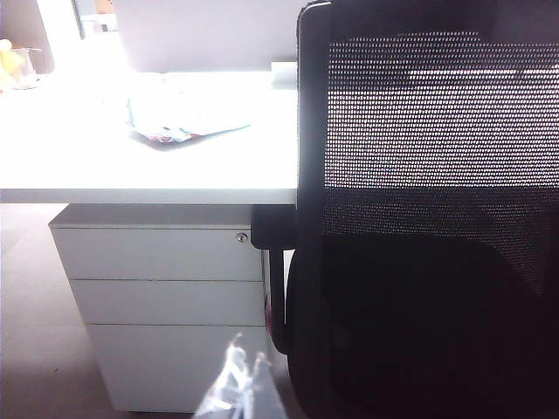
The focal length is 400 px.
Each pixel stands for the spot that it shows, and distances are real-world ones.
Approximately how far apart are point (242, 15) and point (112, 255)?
2.359 feet

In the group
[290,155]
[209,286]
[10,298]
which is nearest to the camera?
[290,155]

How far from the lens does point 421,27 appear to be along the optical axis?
35.2cm

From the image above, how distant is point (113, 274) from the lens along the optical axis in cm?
85.4

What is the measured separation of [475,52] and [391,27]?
0.270 feet

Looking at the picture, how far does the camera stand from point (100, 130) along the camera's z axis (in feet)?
2.57

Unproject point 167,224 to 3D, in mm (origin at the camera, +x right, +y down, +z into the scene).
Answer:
(-236, 28, 783)

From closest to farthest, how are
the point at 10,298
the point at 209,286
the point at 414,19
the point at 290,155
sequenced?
the point at 414,19, the point at 290,155, the point at 209,286, the point at 10,298

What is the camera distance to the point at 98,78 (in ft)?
4.00

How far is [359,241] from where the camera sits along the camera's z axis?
534mm

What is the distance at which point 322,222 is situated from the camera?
20.38 inches

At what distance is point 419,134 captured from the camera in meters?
0.44

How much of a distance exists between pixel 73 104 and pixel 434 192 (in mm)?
872

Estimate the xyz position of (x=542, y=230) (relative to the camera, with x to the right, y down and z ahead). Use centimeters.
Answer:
(32.8, 2.6, 51.2)

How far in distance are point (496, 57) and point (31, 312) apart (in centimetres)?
167.3

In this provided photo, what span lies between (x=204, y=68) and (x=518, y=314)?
3.287ft

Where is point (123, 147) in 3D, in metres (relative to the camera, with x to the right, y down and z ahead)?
(-0.287, -0.112, 0.699)

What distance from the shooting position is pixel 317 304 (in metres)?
0.57

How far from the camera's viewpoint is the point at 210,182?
566 millimetres

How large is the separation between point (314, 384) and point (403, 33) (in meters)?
0.51

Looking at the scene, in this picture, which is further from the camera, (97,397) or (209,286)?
(97,397)

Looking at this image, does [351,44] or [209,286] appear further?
[209,286]
